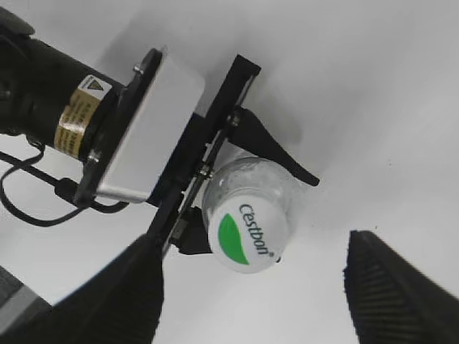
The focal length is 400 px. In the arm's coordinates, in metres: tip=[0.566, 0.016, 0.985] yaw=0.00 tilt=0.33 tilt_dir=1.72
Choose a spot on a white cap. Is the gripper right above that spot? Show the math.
White cap: pixel (248, 230)
Spot straight below the gripper: (260, 234)
Gap right in the image ≈ -0.004 m
Gap up in the image ≈ 0.002 m
Image right, in the arm's axes = (cos(yaw), sin(yaw)) = (cos(0.00), sin(0.00)) = (1.000, 0.000)
Image up, in the arm's axes = (-sin(yaw), cos(yaw)) = (0.000, 1.000)
Move = gap right × image right + gap up × image up = -0.004 × (1.000, 0.000) + 0.002 × (0.000, 1.000) = (-0.004, 0.002) m
Goal = tip + move = (0.566, 0.016) + (-0.004, 0.002) = (0.562, 0.018) m
Distance to move = √((-0.004)² + 0.002²) = 0.004 m
Lined up (within 0.02 m)? 0.004 < 0.02, so yes
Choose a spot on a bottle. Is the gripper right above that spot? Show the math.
Bottle: pixel (252, 196)
Spot straight below the gripper: (260, 234)
Gap right in the image ≈ -0.003 m
Gap up in the image ≈ 0.015 m
Image right, in the arm's axes = (cos(yaw), sin(yaw)) = (cos(0.00), sin(0.00)) = (1.000, 0.000)
Image up, in the arm's axes = (-sin(yaw), cos(yaw)) = (0.000, 1.000)
Move = gap right × image right + gap up × image up = -0.003 × (1.000, 0.000) + 0.015 × (0.000, 1.000) = (-0.003, 0.015) m
Goal = tip + move = (0.566, 0.016) + (-0.003, 0.015) = (0.563, 0.031) m
Distance to move = √((-0.003)² + 0.015²) = 0.015 m
Lined up (within 0.02 m)? 0.015 < 0.02, so yes
